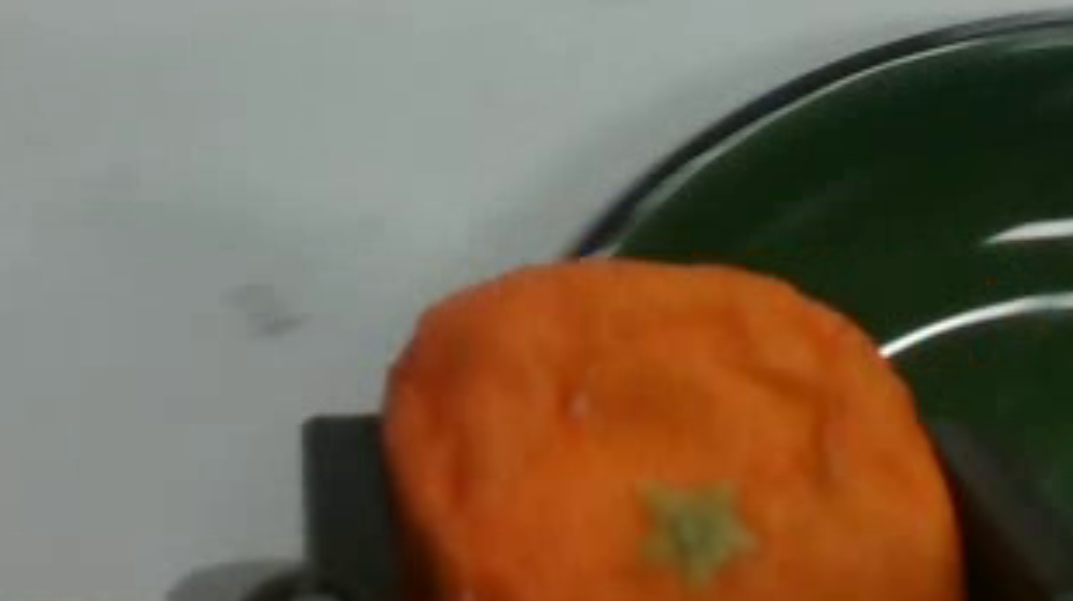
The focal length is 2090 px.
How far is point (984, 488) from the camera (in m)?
0.155
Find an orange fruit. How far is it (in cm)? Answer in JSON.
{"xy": [685, 529], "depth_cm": 15.2}
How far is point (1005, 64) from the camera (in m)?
0.318
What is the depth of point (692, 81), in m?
0.352
